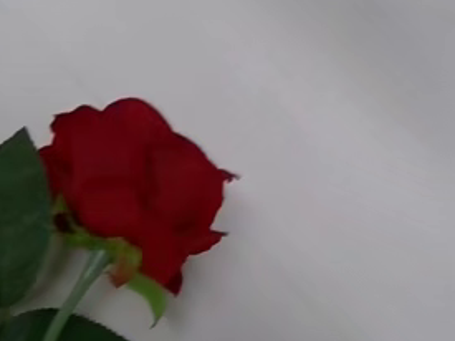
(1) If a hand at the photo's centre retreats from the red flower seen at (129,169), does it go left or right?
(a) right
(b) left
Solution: a
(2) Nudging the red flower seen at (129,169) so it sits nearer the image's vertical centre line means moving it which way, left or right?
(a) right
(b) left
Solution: a
